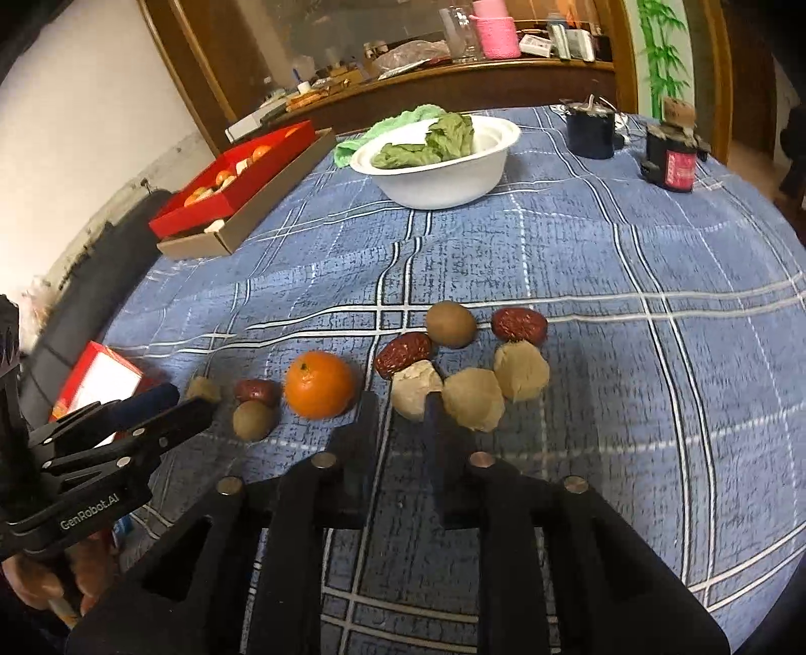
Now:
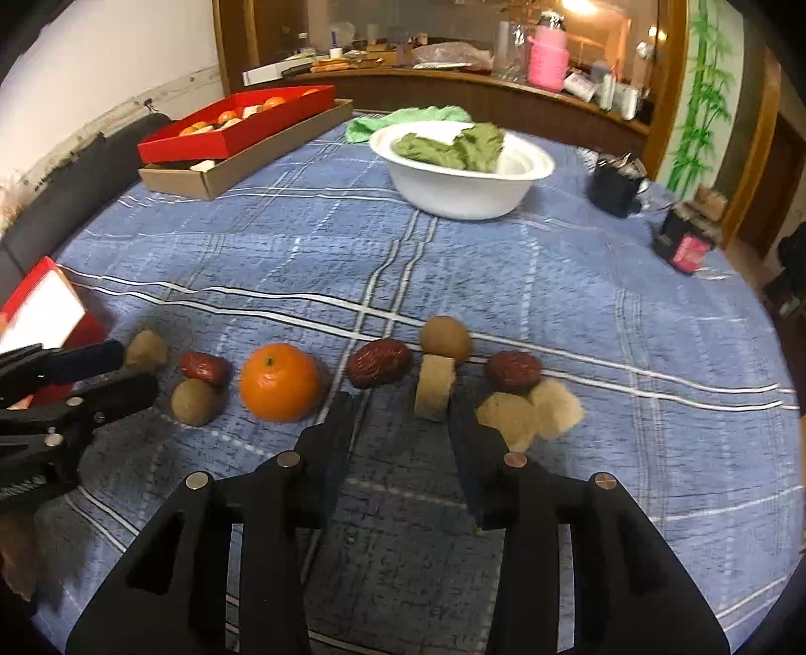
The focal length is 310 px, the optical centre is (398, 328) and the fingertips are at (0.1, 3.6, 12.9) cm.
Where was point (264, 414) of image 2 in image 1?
[311, 415]
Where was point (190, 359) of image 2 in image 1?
[242, 388]
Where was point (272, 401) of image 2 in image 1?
[315, 401]
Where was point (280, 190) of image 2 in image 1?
[289, 228]
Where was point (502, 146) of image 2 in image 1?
[472, 129]
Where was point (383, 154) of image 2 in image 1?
[364, 171]
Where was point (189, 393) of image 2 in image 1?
[246, 414]
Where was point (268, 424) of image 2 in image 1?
[317, 423]
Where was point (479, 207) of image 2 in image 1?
[464, 191]
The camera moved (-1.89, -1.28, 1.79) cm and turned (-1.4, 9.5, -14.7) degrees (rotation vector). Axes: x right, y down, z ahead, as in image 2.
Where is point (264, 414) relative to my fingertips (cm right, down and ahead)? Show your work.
Same point in image 1: (311, 415)
Lens distortion: too large to triangulate
Depth by eye ≈ 11.3 cm
Right of the camera ≈ -5.4 cm
Down from the camera ≈ 3.5 cm
Offset = (right, down, depth) − fingertips = (-5.4, 3.5, 11.3) − (0.1, 3.6, 12.9) = (-5.5, -0.1, -1.6) cm
Is that point where the fingertips would close? no
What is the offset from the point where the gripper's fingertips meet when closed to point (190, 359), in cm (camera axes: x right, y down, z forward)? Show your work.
Same point in image 1: (242, 388)
Lens distortion: too large to triangulate
Depth by eye ≈ 13.2 cm
Right of the camera ≈ -10.7 cm
Down from the camera ≈ 1.6 cm
Offset = (right, down, depth) − fingertips = (-10.7, 1.6, 13.2) − (0.1, 3.6, 12.9) = (-10.8, -2.0, 0.3) cm
Is that point where the fingertips would close? no
